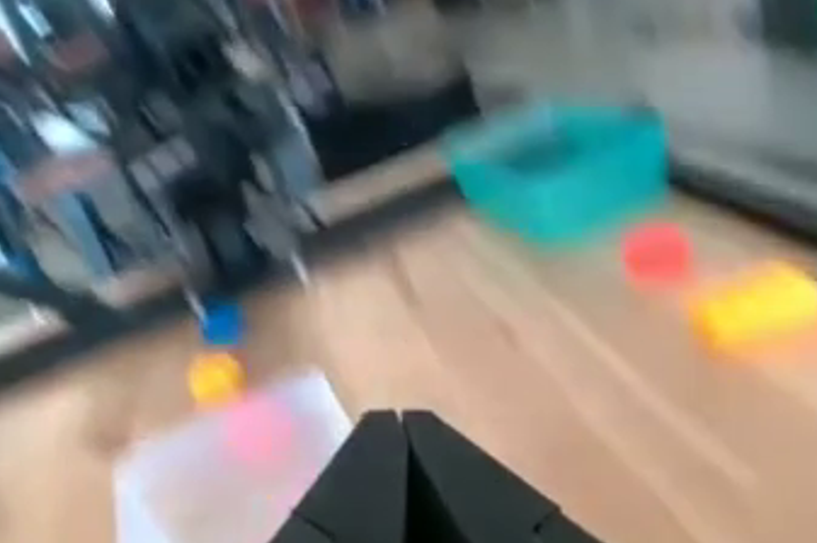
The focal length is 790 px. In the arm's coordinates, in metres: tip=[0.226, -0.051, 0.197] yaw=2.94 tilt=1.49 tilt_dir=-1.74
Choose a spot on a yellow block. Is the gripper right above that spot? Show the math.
Yellow block: at (757, 311)
Going straight down, the gripper lands: below the picture
Error right in the picture ≈ 0.173 m
Error up in the picture ≈ 0.317 m
Picture right, in the arm's axes = (cos(yaw), sin(yaw)) = (cos(2.94), sin(2.94)) = (-0.980, 0.200)
Picture up, in the arm's axes = (-sin(yaw), cos(yaw)) = (-0.200, -0.980)
Move = error right × picture right + error up × picture up = 0.173 × (-0.980, 0.200) + 0.317 × (-0.200, -0.980) = (-0.233, -0.276) m
Target = tip + move = (0.226, -0.051) + (-0.233, -0.276) = (-0.007, -0.327) m
Distance to move = √((-0.233)² + (-0.276)²) = 0.361 m
Lined up (within 0.02 m)? 0.361 ≥ 0.02, so no
